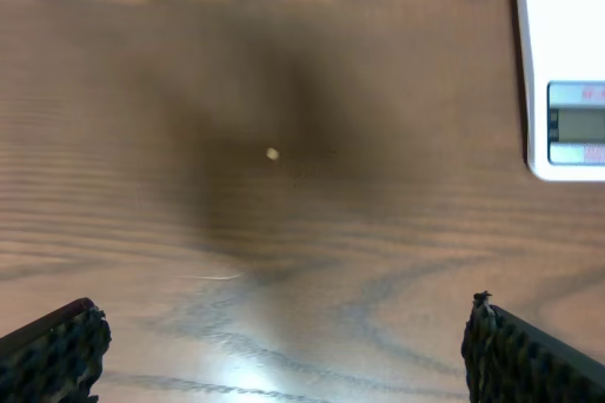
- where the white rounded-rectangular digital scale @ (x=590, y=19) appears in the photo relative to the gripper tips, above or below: Above.
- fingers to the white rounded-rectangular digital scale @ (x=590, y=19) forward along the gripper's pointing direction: 19.9 cm.
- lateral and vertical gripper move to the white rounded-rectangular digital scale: Right by 19.6 cm / up by 6.4 cm.
